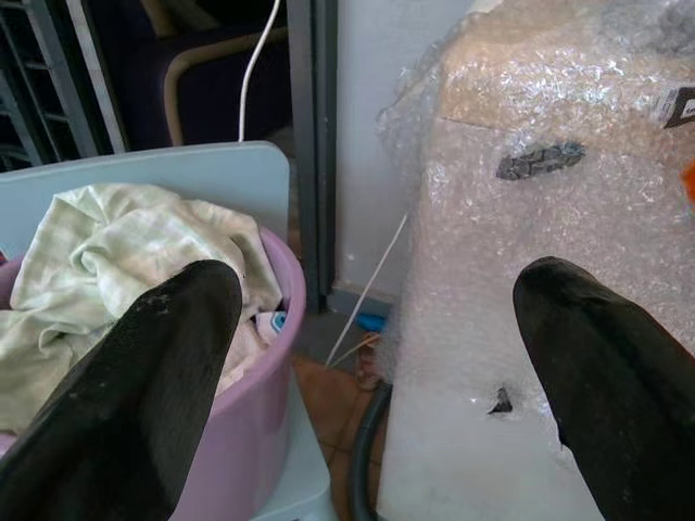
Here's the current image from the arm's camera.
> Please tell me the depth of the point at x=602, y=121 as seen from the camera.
26.5 cm
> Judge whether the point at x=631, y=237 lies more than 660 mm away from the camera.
No
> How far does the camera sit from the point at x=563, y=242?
30.5 cm
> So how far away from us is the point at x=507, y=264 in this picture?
33.1 cm
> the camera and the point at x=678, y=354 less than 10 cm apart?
Yes
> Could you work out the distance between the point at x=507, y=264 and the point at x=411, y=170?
11.0 cm
